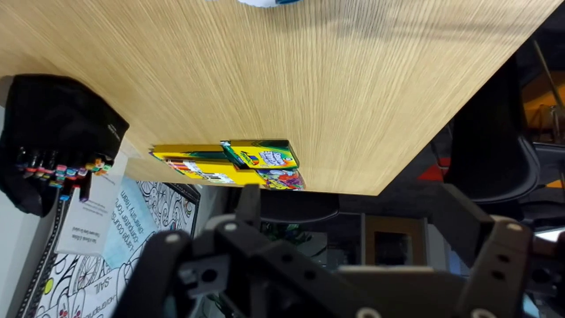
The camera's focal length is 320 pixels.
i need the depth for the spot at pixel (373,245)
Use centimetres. Approximately 492.6 centimetres.
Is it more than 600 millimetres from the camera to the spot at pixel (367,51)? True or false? False.
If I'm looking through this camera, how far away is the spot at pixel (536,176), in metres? Approximately 0.662 metres.
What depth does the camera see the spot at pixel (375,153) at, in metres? Approximately 0.771 metres.
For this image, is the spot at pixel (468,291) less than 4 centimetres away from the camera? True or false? False.
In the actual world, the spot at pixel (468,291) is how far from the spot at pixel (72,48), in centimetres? Approximately 57.7 centimetres.
